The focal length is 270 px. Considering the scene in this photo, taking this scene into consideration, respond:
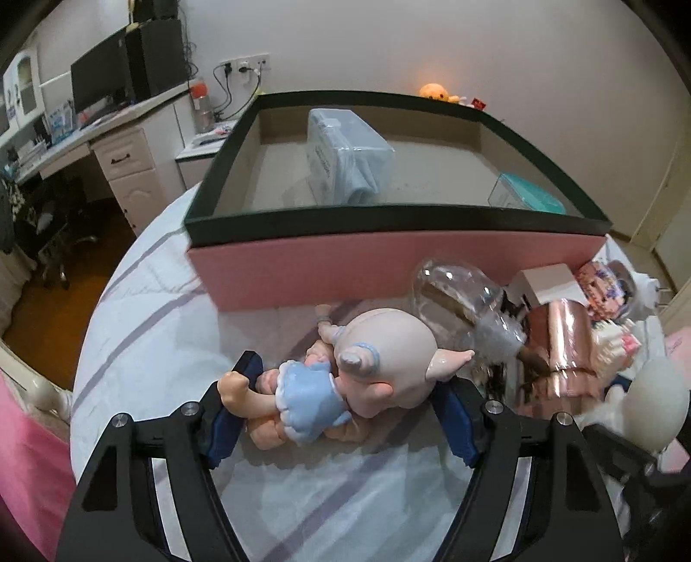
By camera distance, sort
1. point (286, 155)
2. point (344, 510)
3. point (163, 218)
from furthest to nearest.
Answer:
point (286, 155) > point (163, 218) > point (344, 510)

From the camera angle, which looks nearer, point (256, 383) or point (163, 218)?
point (256, 383)

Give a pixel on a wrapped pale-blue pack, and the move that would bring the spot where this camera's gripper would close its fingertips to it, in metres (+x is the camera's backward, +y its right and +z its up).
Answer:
(346,156), offset (0.008, 0.004, 0.099)

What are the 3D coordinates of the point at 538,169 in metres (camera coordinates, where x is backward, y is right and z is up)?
(-0.189, 0.196, 0.113)

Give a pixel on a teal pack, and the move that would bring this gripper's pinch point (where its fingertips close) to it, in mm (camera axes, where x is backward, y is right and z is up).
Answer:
[531, 195], offset (-22, 143, 101)

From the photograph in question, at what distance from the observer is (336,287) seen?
0.415 feet

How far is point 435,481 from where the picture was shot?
0.08 m

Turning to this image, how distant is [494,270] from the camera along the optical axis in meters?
0.13

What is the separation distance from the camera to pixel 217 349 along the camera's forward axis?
117 mm

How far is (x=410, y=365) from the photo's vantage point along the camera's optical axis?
0.08 m

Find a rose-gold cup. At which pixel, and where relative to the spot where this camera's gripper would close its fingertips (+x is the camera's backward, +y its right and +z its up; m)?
(562, 350), offset (0.045, 0.100, 0.005)

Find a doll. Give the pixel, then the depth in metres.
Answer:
[346, 385], 0.085 metres

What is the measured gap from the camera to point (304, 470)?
0.09 meters

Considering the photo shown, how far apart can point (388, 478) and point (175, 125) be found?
1.27 meters

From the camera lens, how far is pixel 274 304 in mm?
130

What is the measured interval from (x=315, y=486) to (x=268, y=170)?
0.23 m

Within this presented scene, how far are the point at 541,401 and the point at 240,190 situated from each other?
216 mm

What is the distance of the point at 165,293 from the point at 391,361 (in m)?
0.13

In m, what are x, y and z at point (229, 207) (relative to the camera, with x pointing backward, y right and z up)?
(-0.146, -0.066, 0.046)

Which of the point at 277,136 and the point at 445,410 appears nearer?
the point at 445,410

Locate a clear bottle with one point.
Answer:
[458, 298]

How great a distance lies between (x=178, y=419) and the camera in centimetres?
6.4
